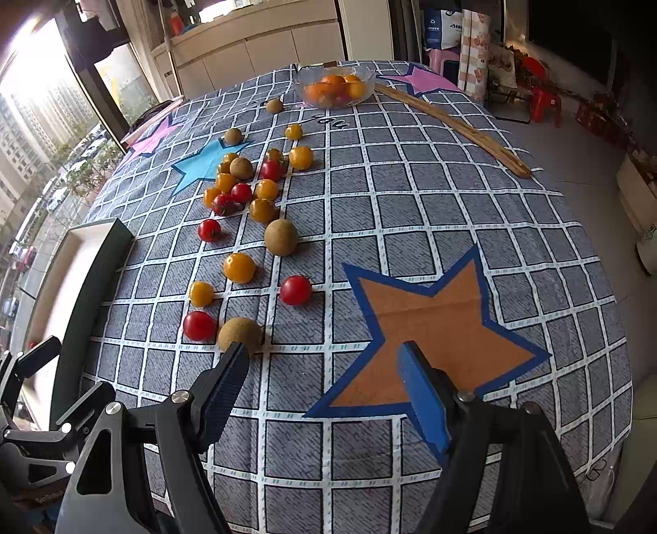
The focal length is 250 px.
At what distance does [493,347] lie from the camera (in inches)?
5.19

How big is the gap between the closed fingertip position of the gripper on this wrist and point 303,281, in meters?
0.051

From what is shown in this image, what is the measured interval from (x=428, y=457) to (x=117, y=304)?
30.1cm

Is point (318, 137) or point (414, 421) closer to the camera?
point (414, 421)

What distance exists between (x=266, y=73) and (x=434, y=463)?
699mm

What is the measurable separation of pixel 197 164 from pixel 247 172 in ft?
0.402

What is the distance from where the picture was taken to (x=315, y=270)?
182 mm

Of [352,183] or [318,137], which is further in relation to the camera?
[318,137]

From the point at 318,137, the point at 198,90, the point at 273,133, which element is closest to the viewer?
the point at 318,137

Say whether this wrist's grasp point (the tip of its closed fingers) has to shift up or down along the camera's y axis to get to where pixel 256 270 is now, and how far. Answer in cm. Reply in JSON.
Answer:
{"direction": "up", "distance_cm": 4.5}

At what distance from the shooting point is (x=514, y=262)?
157mm

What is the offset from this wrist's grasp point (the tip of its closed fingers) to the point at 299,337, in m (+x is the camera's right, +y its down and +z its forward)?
(-0.015, 0.000, 0.030)

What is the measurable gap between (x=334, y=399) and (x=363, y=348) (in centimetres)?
3.6

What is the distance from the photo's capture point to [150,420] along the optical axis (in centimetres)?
6.2

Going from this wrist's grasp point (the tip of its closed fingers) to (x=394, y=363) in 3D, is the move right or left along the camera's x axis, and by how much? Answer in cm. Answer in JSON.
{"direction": "right", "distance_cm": 4.2}

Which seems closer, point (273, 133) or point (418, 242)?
point (418, 242)

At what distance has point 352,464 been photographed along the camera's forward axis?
11.4 centimetres

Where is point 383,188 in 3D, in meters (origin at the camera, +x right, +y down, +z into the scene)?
(0.055, -0.083, 0.212)

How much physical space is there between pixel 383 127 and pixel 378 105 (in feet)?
0.247

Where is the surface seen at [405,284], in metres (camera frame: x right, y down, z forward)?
(0.056, 0.003, 0.165)

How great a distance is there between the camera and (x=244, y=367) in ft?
0.352

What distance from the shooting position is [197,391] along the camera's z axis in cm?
7.7

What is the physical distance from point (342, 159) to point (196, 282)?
0.184 meters

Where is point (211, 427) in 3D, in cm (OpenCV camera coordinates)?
(-3.7, 4.9, 6.9)

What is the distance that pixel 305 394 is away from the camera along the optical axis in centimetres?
14.0

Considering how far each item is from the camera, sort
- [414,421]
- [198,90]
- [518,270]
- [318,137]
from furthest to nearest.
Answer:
[198,90] → [318,137] → [518,270] → [414,421]

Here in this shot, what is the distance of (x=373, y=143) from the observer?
0.820 ft
